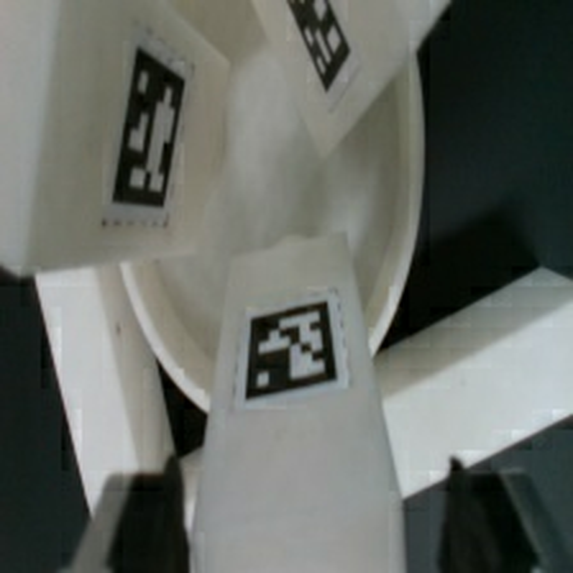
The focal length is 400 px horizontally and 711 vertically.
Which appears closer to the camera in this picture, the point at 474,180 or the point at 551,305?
the point at 551,305

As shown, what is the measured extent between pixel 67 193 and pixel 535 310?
5.37 inches

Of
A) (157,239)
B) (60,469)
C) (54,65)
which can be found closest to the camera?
(54,65)

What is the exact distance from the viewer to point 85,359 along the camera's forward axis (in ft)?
0.447

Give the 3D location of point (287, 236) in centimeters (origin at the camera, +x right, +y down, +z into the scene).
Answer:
(-0.1, -1.0, 15.1)

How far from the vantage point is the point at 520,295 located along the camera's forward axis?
14.6 cm

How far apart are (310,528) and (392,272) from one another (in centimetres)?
8.0

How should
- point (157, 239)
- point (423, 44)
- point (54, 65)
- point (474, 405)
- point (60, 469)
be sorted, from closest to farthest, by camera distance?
point (54, 65) → point (157, 239) → point (474, 405) → point (423, 44) → point (60, 469)

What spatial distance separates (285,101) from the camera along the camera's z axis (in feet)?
0.481

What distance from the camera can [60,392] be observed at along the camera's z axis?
16.8cm

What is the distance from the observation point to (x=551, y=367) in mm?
128

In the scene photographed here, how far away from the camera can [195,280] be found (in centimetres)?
15.3

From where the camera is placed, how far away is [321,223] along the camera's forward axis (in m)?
0.151

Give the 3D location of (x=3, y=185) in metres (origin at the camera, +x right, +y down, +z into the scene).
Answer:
(-0.048, -0.009, 0.068)

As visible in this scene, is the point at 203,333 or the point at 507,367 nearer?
the point at 507,367

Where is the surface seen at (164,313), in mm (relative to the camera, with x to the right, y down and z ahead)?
(-46, 6, 147)

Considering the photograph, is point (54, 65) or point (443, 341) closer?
point (54, 65)

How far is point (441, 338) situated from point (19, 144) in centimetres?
13.0

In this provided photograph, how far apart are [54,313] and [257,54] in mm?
85

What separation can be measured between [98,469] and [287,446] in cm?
9.2

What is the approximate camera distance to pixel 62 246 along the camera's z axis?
3.11 inches

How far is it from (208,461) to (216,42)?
96 millimetres

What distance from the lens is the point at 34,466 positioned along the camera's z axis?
0.172 meters
